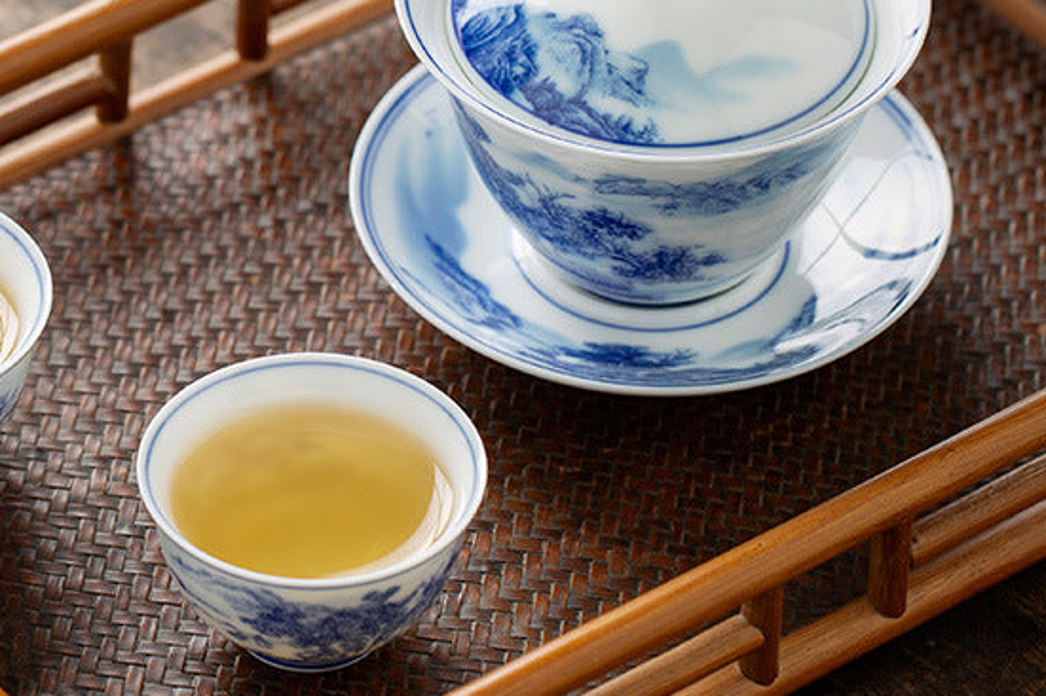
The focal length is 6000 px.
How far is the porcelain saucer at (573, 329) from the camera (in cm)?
123.3
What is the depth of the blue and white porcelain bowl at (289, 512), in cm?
115.9
